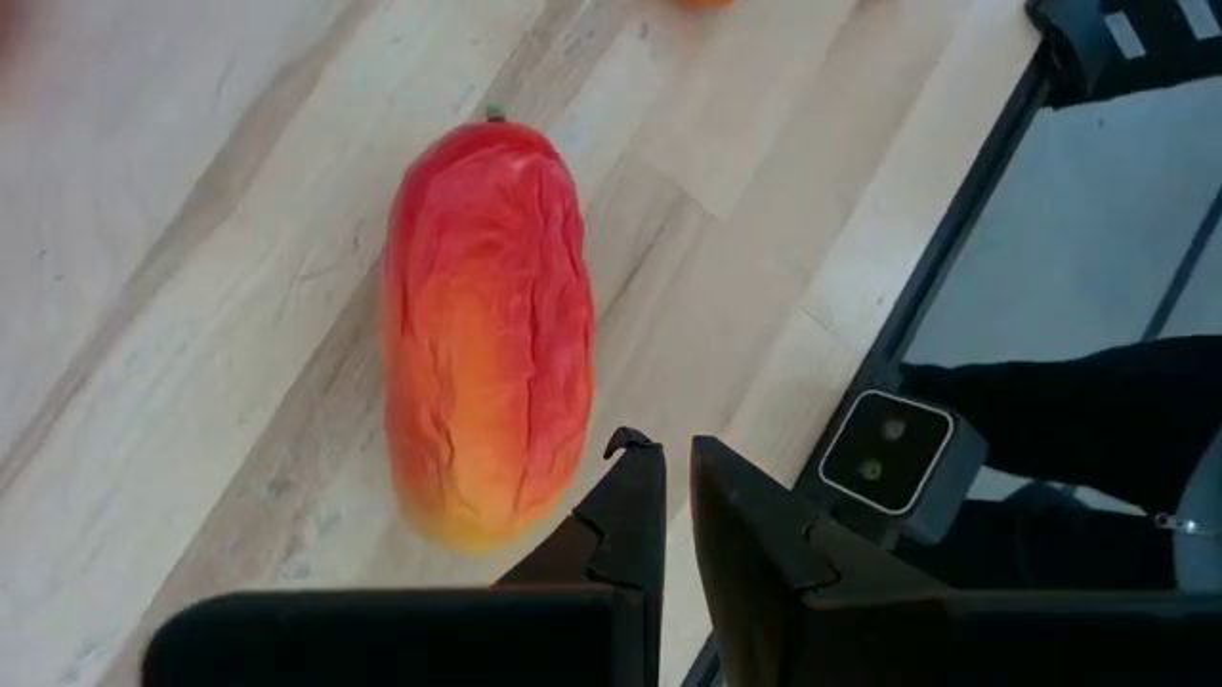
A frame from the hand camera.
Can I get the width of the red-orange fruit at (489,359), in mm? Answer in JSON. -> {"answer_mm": 51}
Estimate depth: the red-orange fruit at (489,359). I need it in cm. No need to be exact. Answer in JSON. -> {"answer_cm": 14}
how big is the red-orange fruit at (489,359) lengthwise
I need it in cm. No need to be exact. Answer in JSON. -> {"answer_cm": 11}
